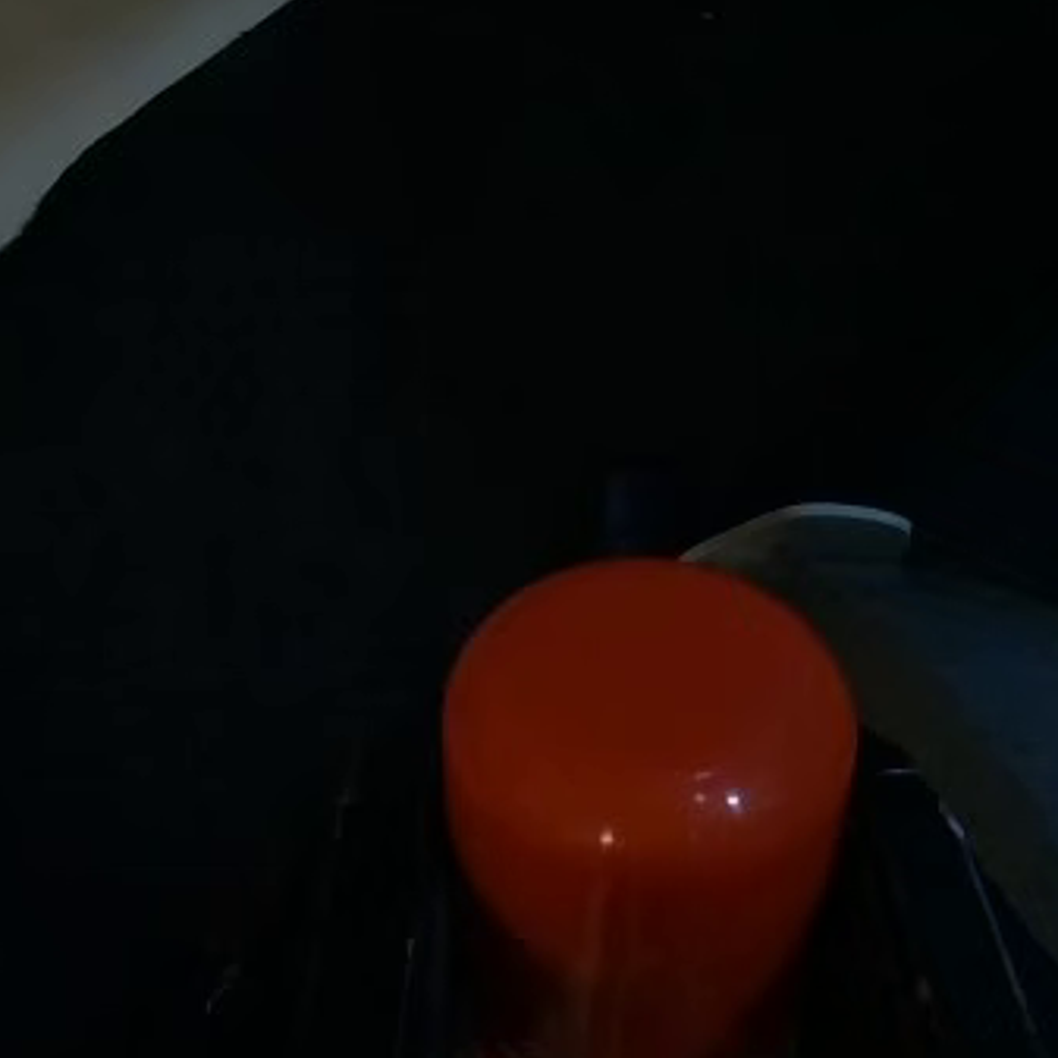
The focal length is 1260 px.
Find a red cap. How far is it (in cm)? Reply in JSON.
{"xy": [654, 729], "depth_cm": 7.4}
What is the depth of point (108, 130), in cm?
50.0
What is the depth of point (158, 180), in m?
0.504
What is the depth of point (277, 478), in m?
0.525
